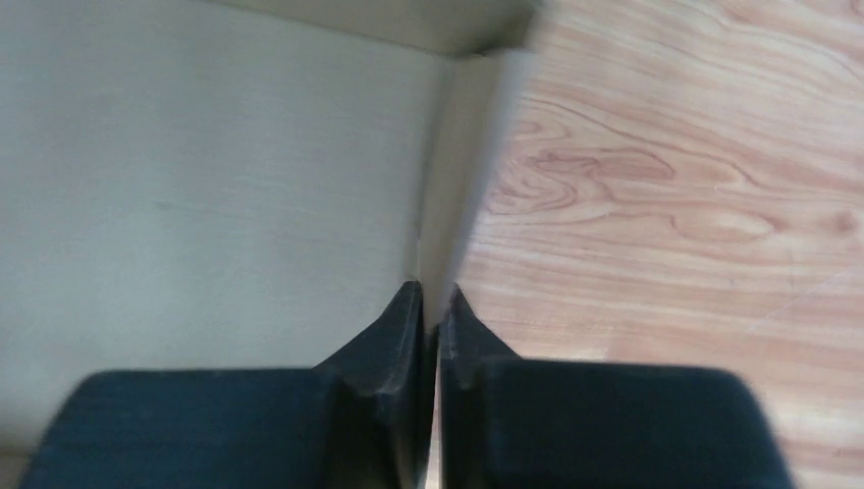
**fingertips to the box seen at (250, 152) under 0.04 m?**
no

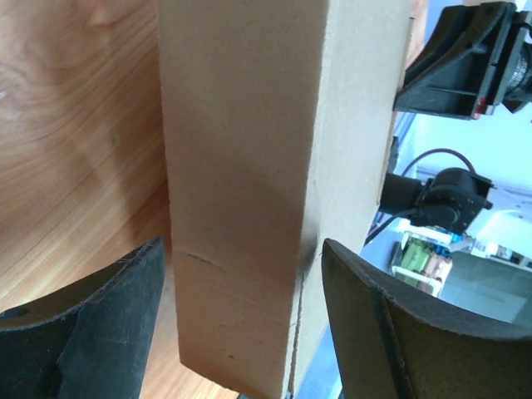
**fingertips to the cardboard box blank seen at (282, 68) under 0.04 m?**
no

